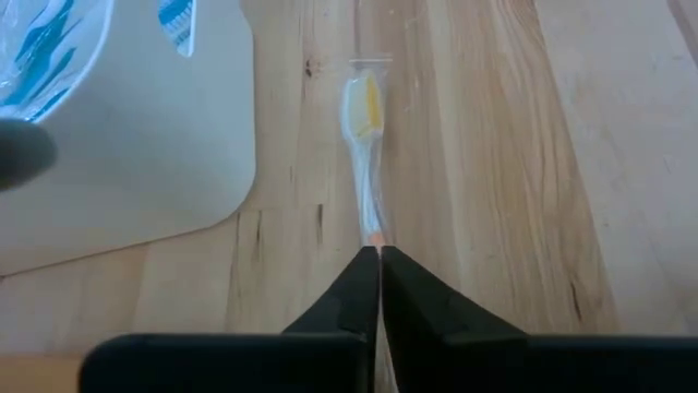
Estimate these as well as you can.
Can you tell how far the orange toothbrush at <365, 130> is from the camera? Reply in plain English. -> The orange toothbrush at <365, 130> appears at a camera distance of 14.3 cm.
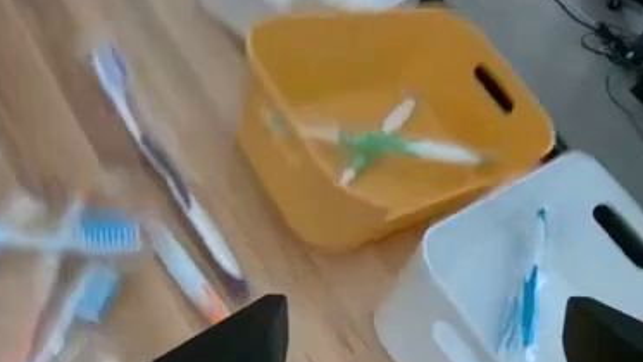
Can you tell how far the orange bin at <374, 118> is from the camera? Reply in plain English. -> The orange bin at <374, 118> appears at a camera distance of 44.5 cm.
